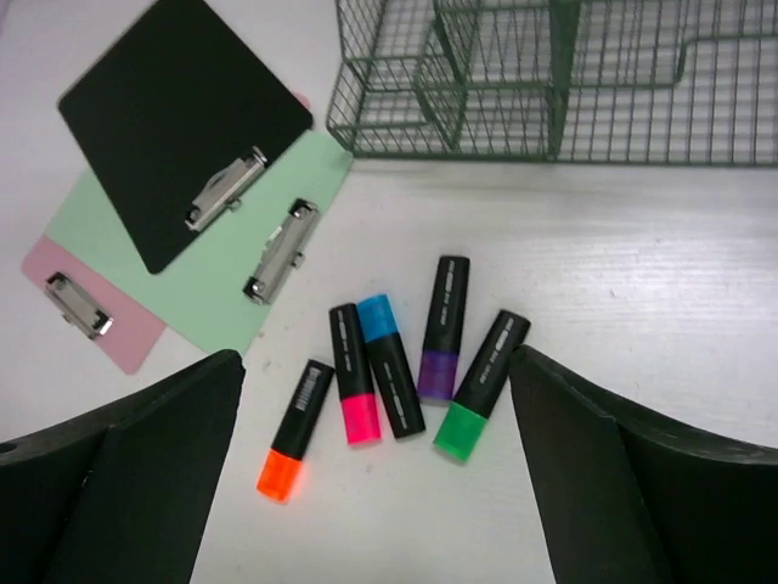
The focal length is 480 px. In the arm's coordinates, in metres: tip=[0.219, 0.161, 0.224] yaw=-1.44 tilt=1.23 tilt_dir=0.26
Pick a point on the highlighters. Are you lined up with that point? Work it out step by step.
Highlighters: at (389, 365)
Going straight down, the gripper lands at: (483, 411)
Error right in the picture ≈ -0.064 m
Error up in the picture ≈ 0.035 m
Picture right, in the arm's axes = (cos(yaw), sin(yaw)) = (cos(-1.44), sin(-1.44)) = (0.130, -0.991)
Picture up, in the arm's axes = (-sin(yaw), cos(yaw)) = (0.991, 0.130)
Move = error right * picture right + error up * picture up = -0.064 * (0.130, -0.991) + 0.035 * (0.991, 0.130) = (0.026, 0.068) m
New position = tip + move = (0.219, 0.161) + (0.026, 0.068) = (0.245, 0.229) m
Distance to move = sqrt(0.026^2 + 0.068^2) = 0.073 m
Lined up (within 0.02 m)? 0.073 >= 0.02, so no
